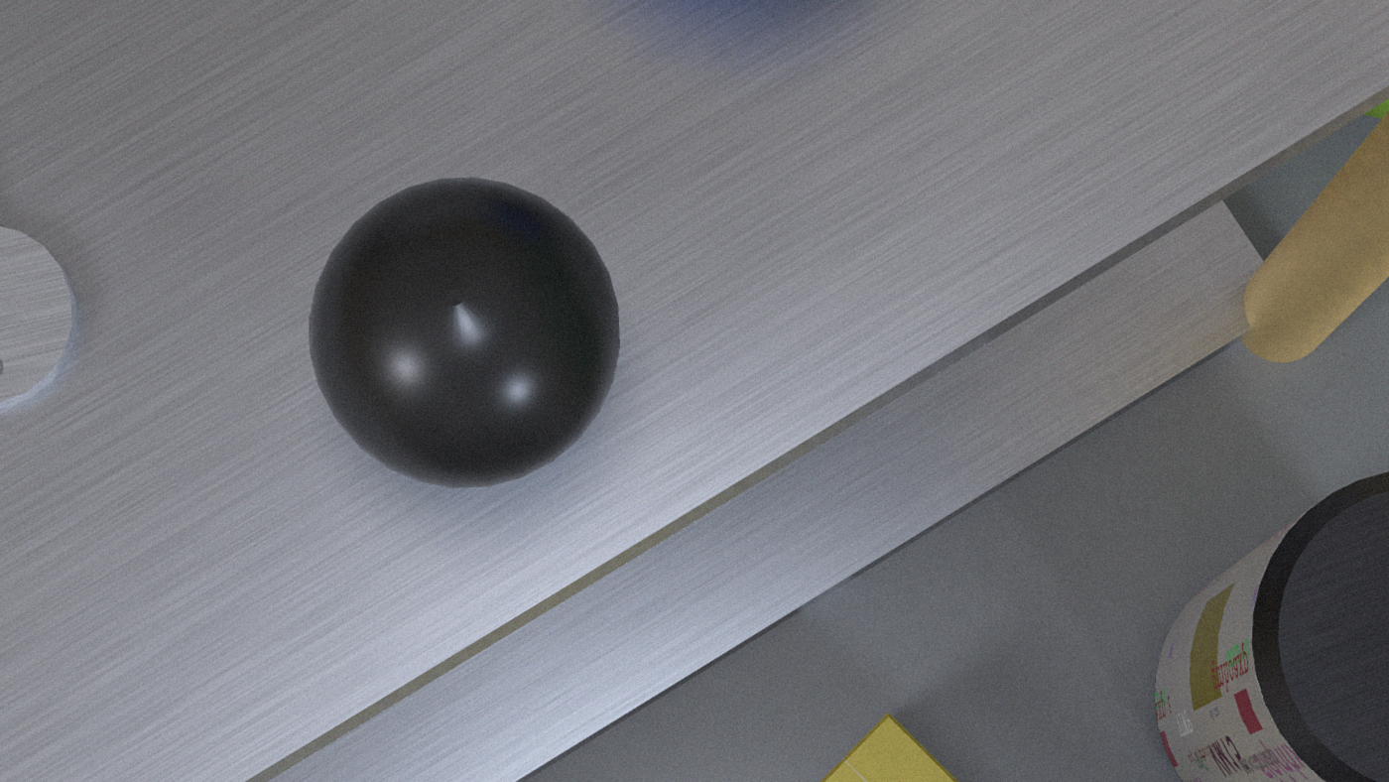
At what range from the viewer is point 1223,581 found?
0.626 metres

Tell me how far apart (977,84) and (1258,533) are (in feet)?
0.888

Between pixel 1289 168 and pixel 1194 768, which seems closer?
pixel 1194 768

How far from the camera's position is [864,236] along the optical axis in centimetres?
43.8

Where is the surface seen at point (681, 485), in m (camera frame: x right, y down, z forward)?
(-0.002, 0.014, 0.430)

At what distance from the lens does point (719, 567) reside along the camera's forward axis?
67.0 cm

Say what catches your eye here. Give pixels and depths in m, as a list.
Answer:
- ball (464,332): 0.391 m

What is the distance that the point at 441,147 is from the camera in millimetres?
440

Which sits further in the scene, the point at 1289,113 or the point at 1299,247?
the point at 1299,247

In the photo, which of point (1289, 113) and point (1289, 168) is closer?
point (1289, 113)

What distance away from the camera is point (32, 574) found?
426 millimetres

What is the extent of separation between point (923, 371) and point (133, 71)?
12.4 centimetres

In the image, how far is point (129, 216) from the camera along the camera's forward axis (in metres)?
0.437

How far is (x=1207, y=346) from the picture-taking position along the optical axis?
681mm

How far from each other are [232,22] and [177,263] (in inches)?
1.47

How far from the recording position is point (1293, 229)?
635 millimetres

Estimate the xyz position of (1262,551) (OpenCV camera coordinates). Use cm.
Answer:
(11.2, 3.2, 58.8)

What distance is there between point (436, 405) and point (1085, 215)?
10.6cm
